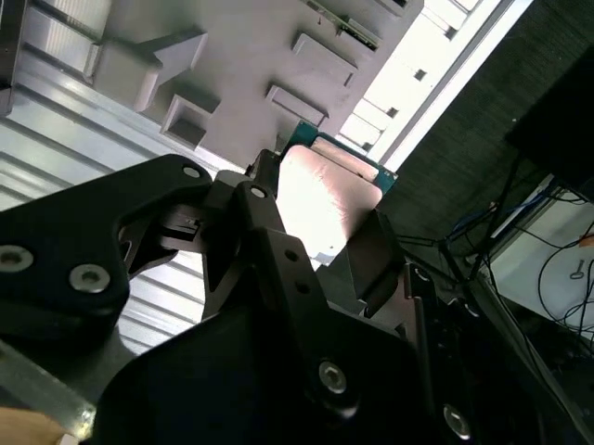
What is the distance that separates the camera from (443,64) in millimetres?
322

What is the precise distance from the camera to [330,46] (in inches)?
12.17

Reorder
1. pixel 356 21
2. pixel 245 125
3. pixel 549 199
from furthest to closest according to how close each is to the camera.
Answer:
pixel 549 199 > pixel 245 125 > pixel 356 21

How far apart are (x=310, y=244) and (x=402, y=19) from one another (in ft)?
0.771

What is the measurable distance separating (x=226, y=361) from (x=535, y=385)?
7.9 centimetres

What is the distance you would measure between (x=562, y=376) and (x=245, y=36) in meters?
2.150

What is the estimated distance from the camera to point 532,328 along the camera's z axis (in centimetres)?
158.2

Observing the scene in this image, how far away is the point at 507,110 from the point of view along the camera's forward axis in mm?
1159

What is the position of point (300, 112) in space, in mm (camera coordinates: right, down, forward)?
(4, -95, 327)

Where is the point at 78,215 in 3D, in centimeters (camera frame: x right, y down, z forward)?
(-4.6, -0.1, 7.6)

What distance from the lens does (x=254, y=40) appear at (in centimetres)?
30.8

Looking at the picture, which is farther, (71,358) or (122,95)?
(122,95)

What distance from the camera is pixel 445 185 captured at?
1303 millimetres

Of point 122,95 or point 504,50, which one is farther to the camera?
point 504,50

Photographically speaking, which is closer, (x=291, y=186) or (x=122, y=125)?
(x=291, y=186)

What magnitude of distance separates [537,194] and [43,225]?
1.216 metres

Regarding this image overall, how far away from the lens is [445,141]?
1216 mm

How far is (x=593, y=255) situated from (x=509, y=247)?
0.321 m

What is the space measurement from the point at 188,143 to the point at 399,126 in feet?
0.643

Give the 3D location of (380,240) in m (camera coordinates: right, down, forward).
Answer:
(0.032, 0.008, 0.141)

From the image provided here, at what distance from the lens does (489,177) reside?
4.215ft

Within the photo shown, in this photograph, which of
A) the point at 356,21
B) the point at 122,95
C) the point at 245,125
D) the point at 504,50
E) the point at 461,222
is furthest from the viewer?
the point at 461,222

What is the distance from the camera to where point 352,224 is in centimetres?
15.6
